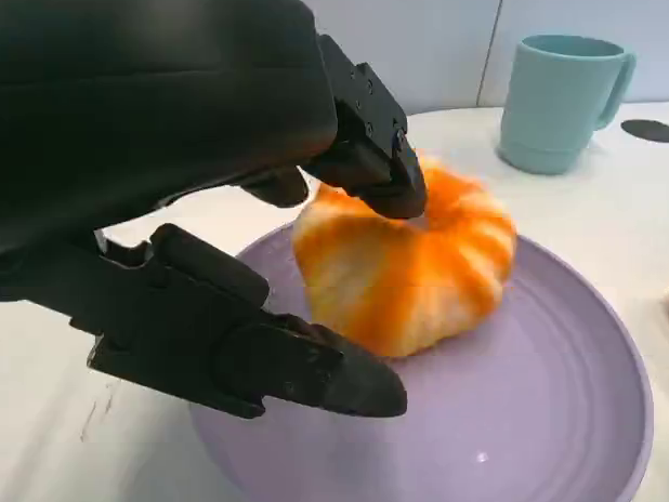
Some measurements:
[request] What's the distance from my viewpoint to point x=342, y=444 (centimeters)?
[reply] 17.8
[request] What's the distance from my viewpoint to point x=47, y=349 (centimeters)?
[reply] 22.2
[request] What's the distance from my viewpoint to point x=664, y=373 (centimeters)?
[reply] 20.5
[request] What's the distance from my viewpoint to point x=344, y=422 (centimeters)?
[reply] 18.6
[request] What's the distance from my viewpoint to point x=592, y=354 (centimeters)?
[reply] 19.8
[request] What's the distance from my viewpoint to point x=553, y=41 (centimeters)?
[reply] 33.0
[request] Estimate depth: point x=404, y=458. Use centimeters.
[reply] 17.3
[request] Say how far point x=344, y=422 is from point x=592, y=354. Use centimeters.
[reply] 12.1
